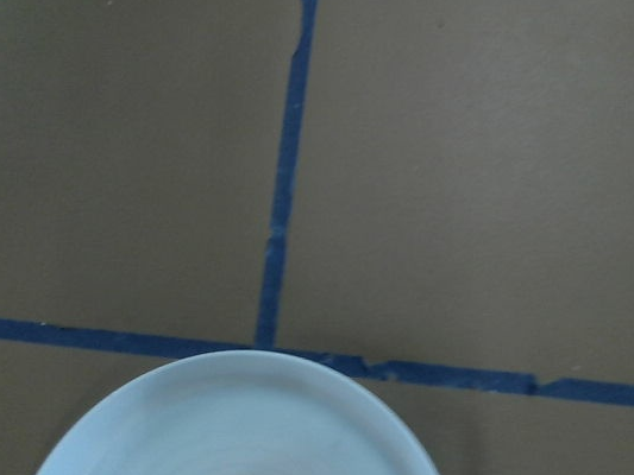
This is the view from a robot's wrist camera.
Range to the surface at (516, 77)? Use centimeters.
33.1 centimeters.
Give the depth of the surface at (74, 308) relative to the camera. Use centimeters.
31.2 centimeters.
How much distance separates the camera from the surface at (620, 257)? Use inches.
11.8 inches.
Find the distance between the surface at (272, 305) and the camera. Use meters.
0.306 meters.
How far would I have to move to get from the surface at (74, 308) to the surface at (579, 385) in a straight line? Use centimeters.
27.9 centimeters.
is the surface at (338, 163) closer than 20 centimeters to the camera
No.
